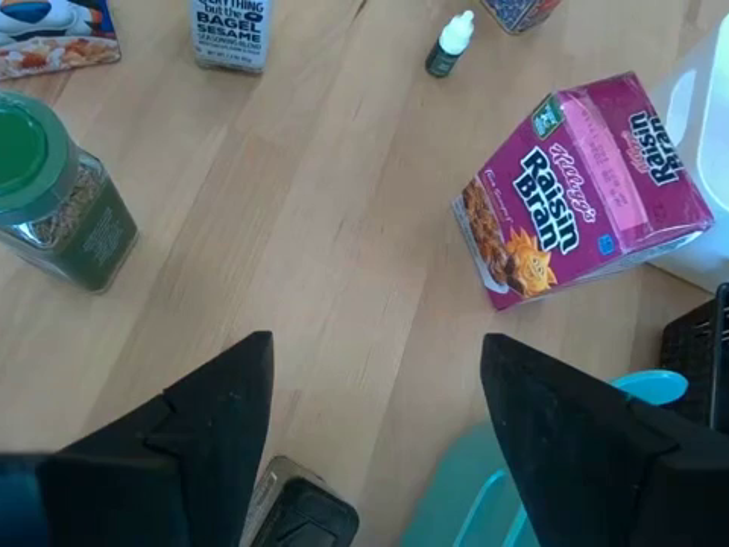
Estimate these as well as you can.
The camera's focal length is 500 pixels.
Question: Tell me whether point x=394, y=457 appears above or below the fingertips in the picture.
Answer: Point x=394, y=457 appears below the fingertips in the picture.

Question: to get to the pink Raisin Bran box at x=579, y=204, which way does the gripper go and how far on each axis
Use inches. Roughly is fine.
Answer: Should be 3 inches to the right, 0 inches up and 4 inches forward.

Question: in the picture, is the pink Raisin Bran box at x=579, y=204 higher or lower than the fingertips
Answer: In the picture, the pink Raisin Bran box at x=579, y=204 appears higher than the fingertips.

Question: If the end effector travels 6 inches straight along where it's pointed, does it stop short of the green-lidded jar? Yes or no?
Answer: No

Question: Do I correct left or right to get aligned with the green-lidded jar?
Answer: Looks like left.

